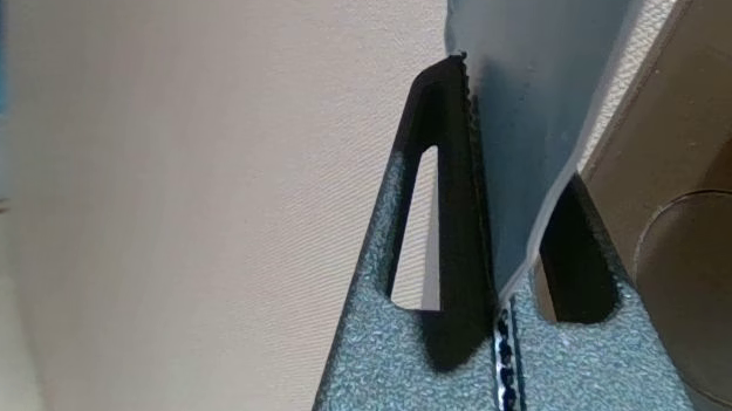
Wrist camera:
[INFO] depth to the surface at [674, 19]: 12.6 cm
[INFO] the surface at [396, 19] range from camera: 21.2 cm
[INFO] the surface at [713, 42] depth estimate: 11.9 cm
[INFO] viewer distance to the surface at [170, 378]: 47.5 cm
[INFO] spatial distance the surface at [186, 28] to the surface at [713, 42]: 29.3 cm
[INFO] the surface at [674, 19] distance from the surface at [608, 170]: 3.2 cm
